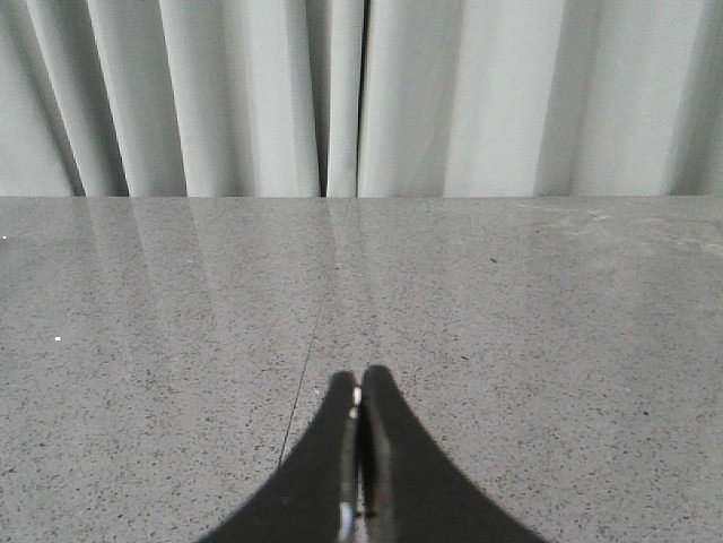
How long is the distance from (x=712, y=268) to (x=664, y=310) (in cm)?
11.0

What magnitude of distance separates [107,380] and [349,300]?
21.1 cm

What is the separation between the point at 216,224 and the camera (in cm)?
69.2

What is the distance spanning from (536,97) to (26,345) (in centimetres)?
60.4

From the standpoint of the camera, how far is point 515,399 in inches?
15.38

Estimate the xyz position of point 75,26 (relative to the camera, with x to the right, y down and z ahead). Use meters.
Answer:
(-0.363, -0.297, 0.721)

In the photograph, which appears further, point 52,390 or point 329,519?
point 52,390

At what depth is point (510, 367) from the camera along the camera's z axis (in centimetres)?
42.3

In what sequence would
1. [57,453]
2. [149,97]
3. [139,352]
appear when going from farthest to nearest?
[149,97]
[139,352]
[57,453]

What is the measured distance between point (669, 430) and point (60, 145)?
31.33 inches

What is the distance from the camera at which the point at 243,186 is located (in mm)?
807

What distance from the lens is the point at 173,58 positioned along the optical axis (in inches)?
27.71

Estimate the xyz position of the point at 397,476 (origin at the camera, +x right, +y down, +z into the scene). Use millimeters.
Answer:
(5, 29, 74)

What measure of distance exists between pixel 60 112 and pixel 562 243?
671mm

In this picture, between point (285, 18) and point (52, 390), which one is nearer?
point (52, 390)

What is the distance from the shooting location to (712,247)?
592 millimetres

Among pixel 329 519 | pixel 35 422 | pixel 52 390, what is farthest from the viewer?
pixel 52 390

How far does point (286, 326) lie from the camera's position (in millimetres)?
483

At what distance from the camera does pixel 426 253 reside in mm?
600

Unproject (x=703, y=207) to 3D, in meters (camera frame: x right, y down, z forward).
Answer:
(0.423, -0.062, 0.688)

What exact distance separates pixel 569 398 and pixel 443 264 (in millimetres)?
217

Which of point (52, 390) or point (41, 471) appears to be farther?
point (52, 390)

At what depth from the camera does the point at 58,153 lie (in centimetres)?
78.6
